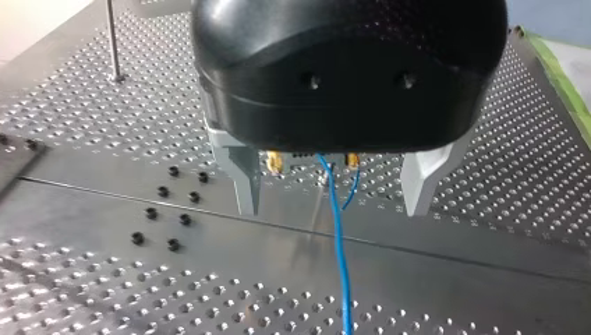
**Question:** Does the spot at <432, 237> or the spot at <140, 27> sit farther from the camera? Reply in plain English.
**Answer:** My answer is the spot at <140, 27>.

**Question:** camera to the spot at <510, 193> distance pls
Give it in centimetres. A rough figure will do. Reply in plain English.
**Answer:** Around 50 cm.

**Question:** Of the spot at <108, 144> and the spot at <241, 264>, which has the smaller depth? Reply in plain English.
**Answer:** It looks like the spot at <241, 264> is nearer.

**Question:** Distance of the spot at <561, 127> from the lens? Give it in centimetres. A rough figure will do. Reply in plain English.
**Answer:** Roughly 64 cm from the viewpoint.

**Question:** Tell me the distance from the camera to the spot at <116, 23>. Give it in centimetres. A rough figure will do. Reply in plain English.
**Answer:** Depth: 66 cm.

